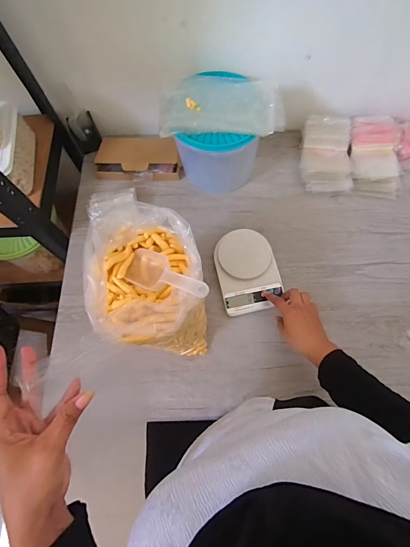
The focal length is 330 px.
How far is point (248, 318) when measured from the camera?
27.76 inches

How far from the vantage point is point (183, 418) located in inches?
26.01

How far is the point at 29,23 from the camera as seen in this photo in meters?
0.609

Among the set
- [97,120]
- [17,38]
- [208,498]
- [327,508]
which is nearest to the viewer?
[327,508]

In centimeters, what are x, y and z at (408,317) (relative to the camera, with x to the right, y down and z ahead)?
(43.1, 9.1, 69.3)

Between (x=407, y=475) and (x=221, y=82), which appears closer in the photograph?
(x=407, y=475)

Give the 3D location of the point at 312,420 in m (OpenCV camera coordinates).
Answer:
(0.100, 0.135, 0.312)

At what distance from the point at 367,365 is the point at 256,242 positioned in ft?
1.113

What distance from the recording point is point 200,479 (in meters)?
0.290

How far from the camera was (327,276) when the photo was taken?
2.392ft

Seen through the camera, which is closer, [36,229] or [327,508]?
[327,508]

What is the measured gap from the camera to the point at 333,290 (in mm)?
719

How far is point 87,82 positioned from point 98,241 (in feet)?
1.745

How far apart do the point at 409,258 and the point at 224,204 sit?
44.2 centimetres

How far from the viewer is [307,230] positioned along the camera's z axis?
30.85 inches

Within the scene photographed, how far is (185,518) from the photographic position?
265 mm

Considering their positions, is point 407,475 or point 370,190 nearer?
point 407,475

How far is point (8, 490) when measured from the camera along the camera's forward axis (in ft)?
1.023

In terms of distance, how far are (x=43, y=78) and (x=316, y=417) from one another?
823 millimetres

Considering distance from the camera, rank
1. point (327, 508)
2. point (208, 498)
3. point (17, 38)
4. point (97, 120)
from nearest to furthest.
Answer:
1. point (327, 508)
2. point (208, 498)
3. point (17, 38)
4. point (97, 120)

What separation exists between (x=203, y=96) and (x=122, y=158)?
10.35 inches

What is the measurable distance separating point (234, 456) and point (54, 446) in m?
0.166

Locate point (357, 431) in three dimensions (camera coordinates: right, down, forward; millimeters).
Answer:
(130, 134, 286)
